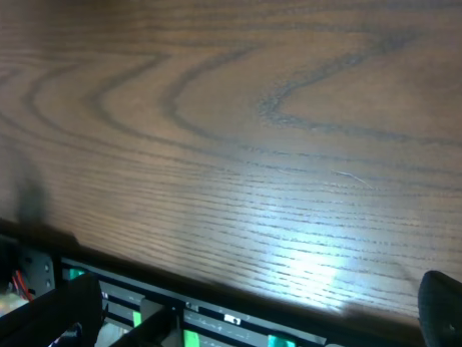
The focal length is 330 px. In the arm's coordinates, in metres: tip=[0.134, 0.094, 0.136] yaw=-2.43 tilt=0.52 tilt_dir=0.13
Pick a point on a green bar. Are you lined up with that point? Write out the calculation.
Green bar: at (192, 342)
Spot straight below the gripper: (348, 199)
Offset right in the image ≈ -0.130 m
Offset up in the image ≈ -0.143 m
Image right, in the arm's axes = (cos(yaw), sin(yaw)) = (cos(-2.43), sin(-2.43)) = (-0.757, -0.653)
Image up, in the arm's axes = (-sin(yaw), cos(yaw)) = (0.653, -0.757)
Move = offset right × image right + offset up × image up = -0.130 × (-0.757, -0.653) + (-0.143) × (0.653, -0.757) = (0.005, 0.193) m
New position = tip + move = (0.134, 0.094) + (0.005, 0.193) = (0.139, 0.287) m
Length of the move = √(0.005² + 0.193²) = 0.193 m
Lined up (within 0.02 m)? 0.193 ≥ 0.02, so no
